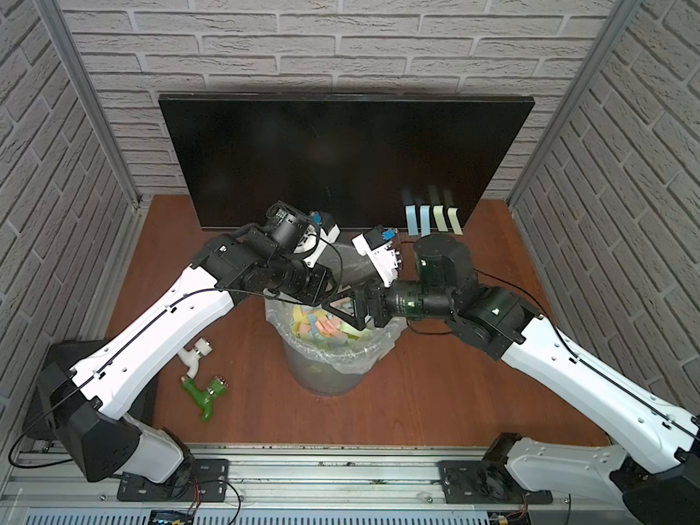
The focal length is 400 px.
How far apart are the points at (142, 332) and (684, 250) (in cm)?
89.3
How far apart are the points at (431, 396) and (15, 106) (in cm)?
101.6
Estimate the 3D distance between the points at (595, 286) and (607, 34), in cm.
55.4
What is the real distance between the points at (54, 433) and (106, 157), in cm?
82.9
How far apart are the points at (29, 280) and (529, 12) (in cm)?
117.5
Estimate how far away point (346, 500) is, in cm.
74.1
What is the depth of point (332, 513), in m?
0.726
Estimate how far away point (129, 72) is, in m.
0.951
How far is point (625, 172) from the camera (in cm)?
83.3
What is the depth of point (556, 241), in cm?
106.2
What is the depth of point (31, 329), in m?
0.800
